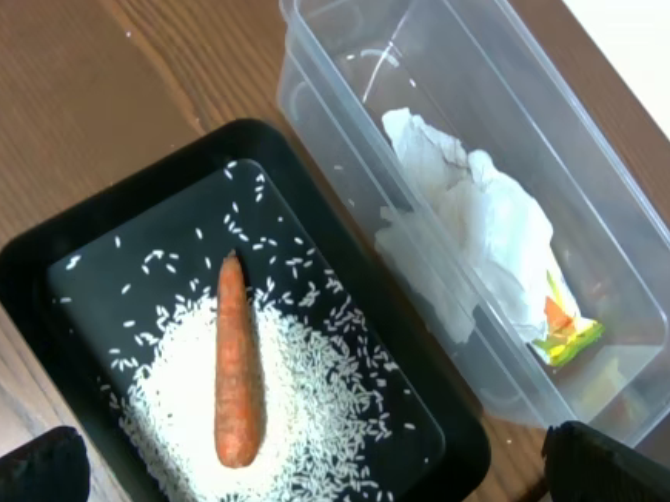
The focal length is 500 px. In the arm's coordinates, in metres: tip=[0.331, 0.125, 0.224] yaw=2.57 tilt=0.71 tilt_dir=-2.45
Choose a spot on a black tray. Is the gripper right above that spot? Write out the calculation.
Black tray: pixel (144, 217)
Spot straight below the gripper: (219, 403)
Gap right in the image ≈ -0.052 m
Gap up in the image ≈ 0.115 m
Image right, in the arm's axes = (cos(yaw), sin(yaw)) = (cos(2.57), sin(2.57)) = (-0.841, 0.541)
Image up, in the arm's axes = (-sin(yaw), cos(yaw)) = (-0.541, -0.841)
Move = gap right × image right + gap up × image up = -0.052 × (-0.841, 0.541) + 0.115 × (-0.541, -0.841) = (-0.018, -0.125) m
New position = tip + move = (0.331, 0.125) + (-0.018, -0.125) = (0.313, 0.000) m
Length of the move = √((-0.018)² + (-0.125)²) = 0.126 m
Lined up (within 0.02 m)? 0.126 ≥ 0.02, so no
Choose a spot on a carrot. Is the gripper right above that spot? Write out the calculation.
Carrot: pixel (239, 388)
Spot straight below the gripper: (219, 403)
Gap right in the image ≈ 0.011 m
Gap up in the image ≈ 0.008 m
Image right, in the arm's axes = (cos(yaw), sin(yaw)) = (cos(2.57), sin(2.57)) = (-0.841, 0.541)
Image up, in the arm's axes = (-sin(yaw), cos(yaw)) = (-0.541, -0.841)
Move = gap right × image right + gap up × image up = 0.011 × (-0.841, 0.541) + 0.008 × (-0.541, -0.841) = (-0.014, -0.001) m
New position = tip + move = (0.331, 0.125) + (-0.014, -0.001) = (0.317, 0.124) m
Length of the move = √((-0.014)² + (-0.001)²) = 0.014 m
Lined up (within 0.02 m)? 0.014 < 0.02, so yes
